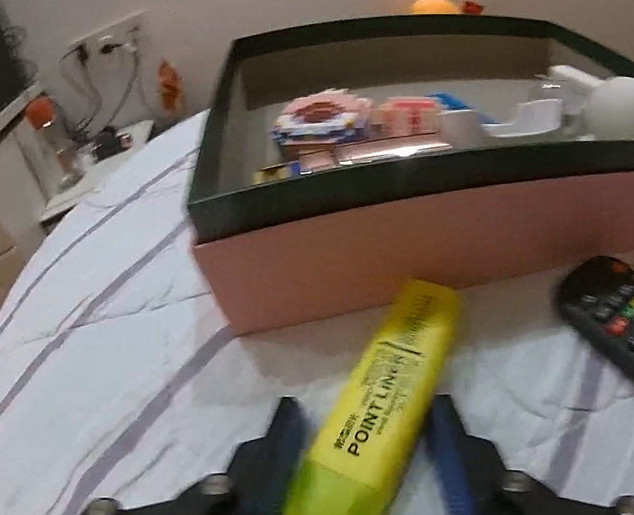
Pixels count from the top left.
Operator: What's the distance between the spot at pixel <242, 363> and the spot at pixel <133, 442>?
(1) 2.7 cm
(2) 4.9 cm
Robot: 2
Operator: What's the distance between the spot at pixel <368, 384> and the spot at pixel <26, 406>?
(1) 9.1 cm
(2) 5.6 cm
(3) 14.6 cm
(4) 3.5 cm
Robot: 3
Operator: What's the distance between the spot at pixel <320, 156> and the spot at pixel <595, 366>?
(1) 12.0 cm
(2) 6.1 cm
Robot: 1
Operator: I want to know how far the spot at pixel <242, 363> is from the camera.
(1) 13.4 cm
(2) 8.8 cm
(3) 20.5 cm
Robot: 1
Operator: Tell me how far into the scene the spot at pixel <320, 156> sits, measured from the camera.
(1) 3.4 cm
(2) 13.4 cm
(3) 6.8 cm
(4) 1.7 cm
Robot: 2
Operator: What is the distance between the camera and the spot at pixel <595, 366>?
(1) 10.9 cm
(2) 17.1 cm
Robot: 1
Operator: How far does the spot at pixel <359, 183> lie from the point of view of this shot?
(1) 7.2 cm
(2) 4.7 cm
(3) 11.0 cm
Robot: 3
